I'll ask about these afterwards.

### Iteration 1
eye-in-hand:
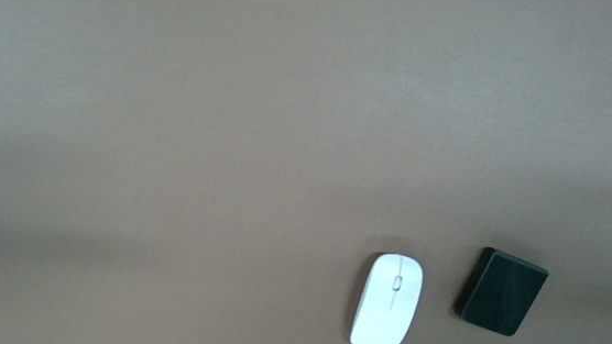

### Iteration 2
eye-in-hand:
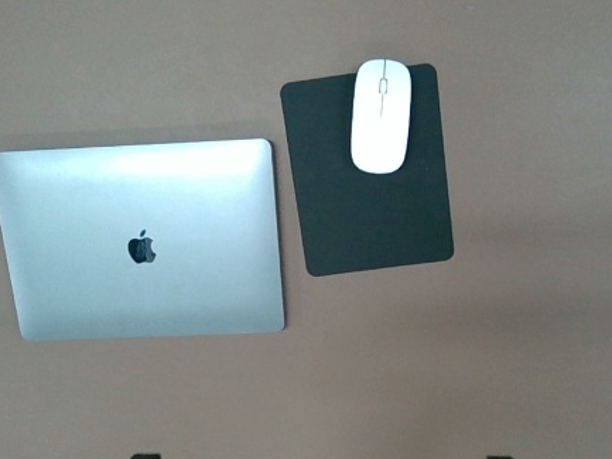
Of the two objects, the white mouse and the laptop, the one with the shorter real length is the white mouse.
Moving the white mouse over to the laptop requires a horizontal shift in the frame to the left.
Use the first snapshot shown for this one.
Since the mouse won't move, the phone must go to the left in the image to meet it.
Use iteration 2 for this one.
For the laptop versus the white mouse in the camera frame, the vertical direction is down.
